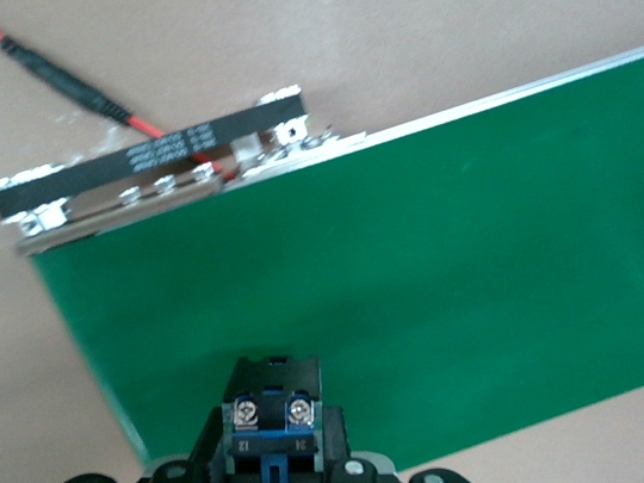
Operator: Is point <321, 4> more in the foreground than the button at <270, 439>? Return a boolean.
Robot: false
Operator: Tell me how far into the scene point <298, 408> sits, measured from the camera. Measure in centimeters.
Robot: Point <298, 408> sits about 13.0 cm away.
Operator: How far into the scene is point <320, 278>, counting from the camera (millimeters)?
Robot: I'd say 182 mm.
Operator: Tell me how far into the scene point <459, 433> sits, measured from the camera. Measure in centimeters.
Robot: The camera is 20.9 cm from point <459, 433>.
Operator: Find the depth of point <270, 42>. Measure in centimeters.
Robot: It's 22.0 cm away.
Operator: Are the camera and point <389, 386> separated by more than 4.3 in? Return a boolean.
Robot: true
